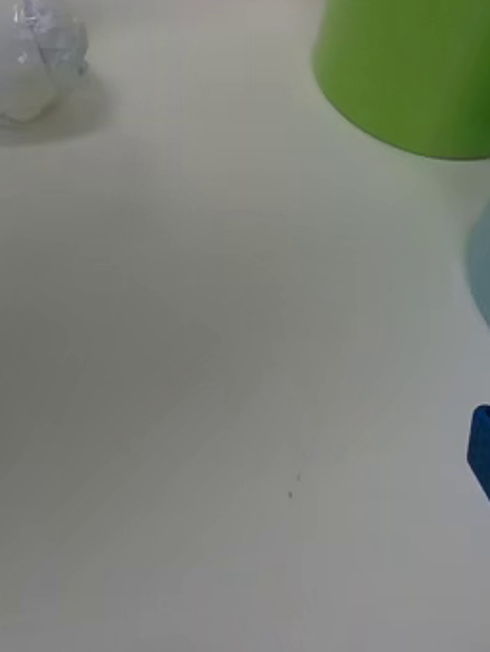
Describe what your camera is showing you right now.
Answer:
I'm looking down at a pale, mostly empty surface with a couple of tiny dark specks on it. A crumpled-looking whitish object is at the top left, and a smooth green object with a curved base is at the top right. A pale blue object and a dark blue one are partly visible at the right edge.
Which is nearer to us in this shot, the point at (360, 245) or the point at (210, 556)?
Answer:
point at (210, 556)
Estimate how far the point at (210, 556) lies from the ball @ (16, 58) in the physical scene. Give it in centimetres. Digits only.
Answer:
24.3
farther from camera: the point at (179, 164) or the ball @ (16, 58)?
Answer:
point at (179, 164)
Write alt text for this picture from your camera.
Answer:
A mostly bare pale surface with a green rounded object, a crinkled white object and two partly visible blue objects around its edges.
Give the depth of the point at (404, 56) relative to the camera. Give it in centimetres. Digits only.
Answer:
39.9
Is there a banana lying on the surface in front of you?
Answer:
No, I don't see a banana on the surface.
